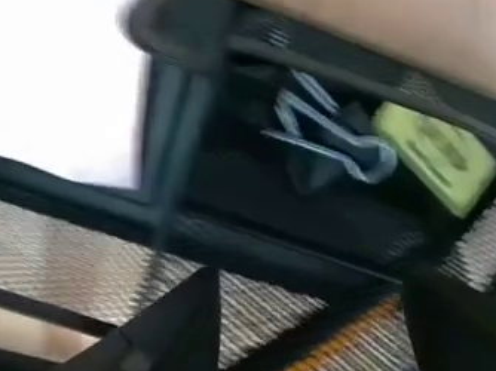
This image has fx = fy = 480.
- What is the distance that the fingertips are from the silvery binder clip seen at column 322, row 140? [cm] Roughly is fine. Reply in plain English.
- It measures 5 centimetres.
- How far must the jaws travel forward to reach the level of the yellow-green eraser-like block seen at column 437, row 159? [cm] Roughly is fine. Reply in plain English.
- Looks like 4 centimetres.
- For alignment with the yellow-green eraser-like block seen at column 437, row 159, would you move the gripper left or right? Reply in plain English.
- Hmm, right.
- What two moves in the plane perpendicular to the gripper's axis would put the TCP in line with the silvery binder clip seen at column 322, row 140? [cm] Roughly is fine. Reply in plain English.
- You'd move 1 centimetre to the right and 2 centimetres up.
